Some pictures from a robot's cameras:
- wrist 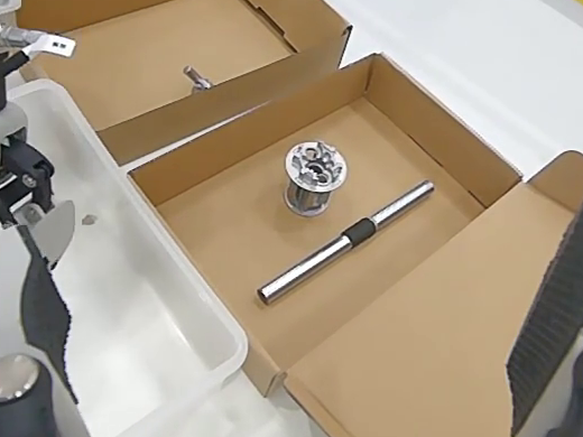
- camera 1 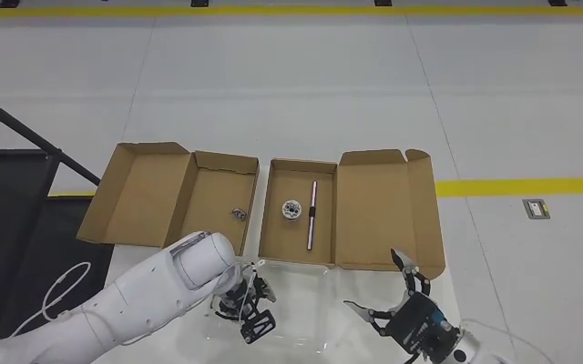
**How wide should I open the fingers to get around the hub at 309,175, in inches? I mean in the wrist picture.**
2 inches

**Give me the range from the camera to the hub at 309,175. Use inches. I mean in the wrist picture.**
20 inches

